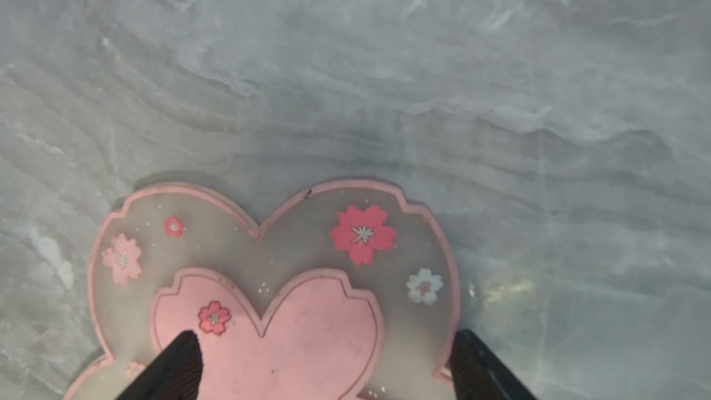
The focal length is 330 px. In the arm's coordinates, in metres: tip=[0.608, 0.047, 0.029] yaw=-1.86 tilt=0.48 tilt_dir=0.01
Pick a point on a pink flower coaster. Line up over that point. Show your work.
Pink flower coaster: pixel (324, 381)
Where the gripper would land: (325, 330)
Offset right in the picture ≈ -0.001 m
Offset up in the picture ≈ -0.016 m
Picture right, in the arm's axes = (cos(yaw), sin(yaw)) = (cos(-1.86), sin(-1.86)) = (-0.285, -0.958)
Picture up, in the arm's axes = (-sin(yaw), cos(yaw)) = (0.958, -0.285)
Move = offset right × picture right + offset up × picture up = -0.001 × (-0.285, -0.958) + (-0.016) × (0.958, -0.285) = (-0.015, 0.006) m
Goal = tip + move = (0.608, 0.047) + (-0.015, 0.006) = (0.593, 0.053) m
Length of the move = √((-0.015)² + 0.006²) = 0.016 m
Already lined up (within 0.02 m)? 0.016 < 0.02, so yes
